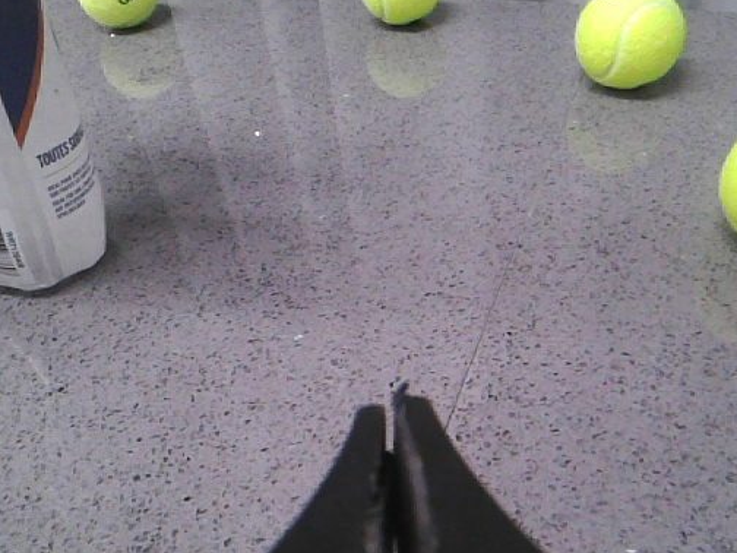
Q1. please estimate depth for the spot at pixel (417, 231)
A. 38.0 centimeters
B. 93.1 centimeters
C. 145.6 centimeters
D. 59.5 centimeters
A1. A.

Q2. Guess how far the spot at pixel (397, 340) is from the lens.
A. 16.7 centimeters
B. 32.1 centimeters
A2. B.

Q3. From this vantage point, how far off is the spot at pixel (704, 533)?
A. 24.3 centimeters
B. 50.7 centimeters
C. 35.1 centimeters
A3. A.

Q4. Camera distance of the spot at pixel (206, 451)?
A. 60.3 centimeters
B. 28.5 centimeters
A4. B.

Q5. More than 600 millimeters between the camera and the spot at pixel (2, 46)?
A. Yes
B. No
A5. B.

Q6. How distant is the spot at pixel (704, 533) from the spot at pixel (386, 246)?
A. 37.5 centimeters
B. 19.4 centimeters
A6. B.

